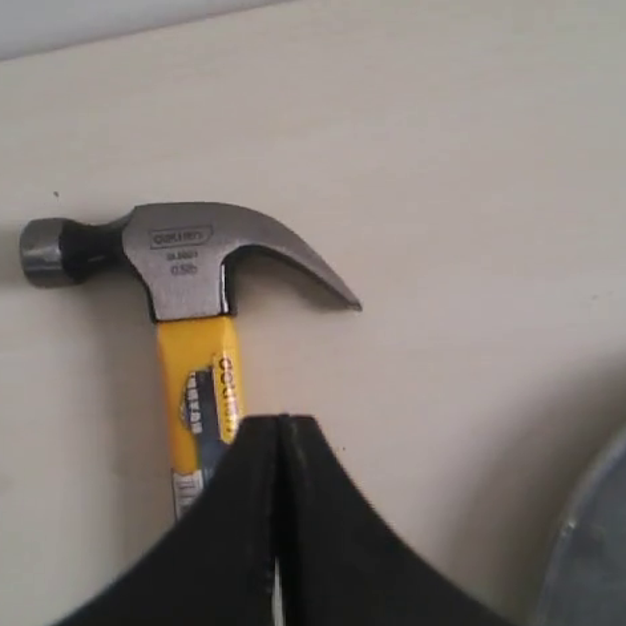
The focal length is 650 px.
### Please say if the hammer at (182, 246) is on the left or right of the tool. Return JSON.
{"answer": "left"}

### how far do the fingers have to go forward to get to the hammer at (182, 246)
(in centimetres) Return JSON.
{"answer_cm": 9.1}

